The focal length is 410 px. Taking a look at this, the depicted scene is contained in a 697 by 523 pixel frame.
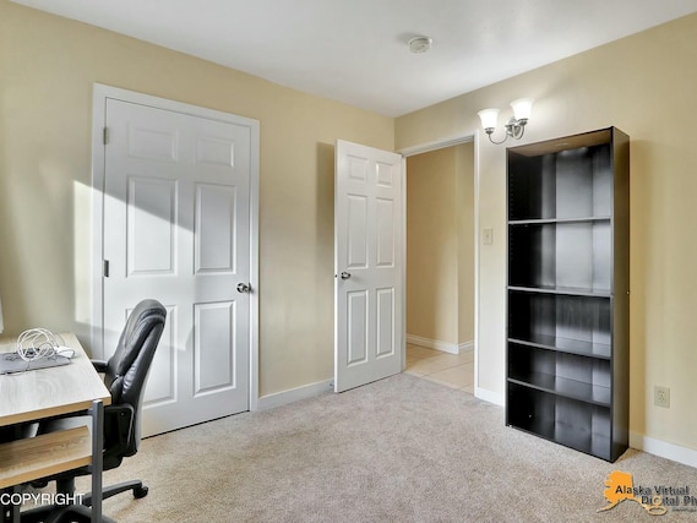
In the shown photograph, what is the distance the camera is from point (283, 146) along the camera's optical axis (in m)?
3.19

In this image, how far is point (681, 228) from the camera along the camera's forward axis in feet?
7.55

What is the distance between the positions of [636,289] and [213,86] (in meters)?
3.01

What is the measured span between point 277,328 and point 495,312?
1688mm

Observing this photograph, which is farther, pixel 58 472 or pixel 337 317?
pixel 337 317

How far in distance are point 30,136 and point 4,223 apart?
0.48 meters

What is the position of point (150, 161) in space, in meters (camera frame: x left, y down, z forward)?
(1.24, -0.63, 2.54)

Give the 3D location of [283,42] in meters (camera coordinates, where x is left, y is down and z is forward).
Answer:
(0.40, -1.35, 2.53)

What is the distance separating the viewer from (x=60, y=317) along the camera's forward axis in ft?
7.42

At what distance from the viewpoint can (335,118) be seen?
3536 millimetres

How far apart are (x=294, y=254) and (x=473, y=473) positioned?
6.38 feet

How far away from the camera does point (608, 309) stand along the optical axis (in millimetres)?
2583

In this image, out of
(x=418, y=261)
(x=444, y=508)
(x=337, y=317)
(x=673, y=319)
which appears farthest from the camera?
(x=418, y=261)

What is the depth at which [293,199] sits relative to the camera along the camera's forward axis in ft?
10.7

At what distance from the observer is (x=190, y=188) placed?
2.70 m

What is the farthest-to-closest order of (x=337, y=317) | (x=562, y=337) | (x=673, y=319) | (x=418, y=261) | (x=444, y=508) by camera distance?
(x=418, y=261), (x=337, y=317), (x=562, y=337), (x=673, y=319), (x=444, y=508)

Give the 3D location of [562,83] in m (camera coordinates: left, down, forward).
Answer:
(-1.44, -1.19, 2.78)

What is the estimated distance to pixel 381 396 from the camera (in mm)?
3322

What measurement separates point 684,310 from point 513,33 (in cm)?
184

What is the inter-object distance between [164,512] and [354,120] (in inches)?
124

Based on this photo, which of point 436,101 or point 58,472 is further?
point 436,101

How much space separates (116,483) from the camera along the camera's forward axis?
6.65 ft

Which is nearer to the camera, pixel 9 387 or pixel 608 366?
pixel 9 387
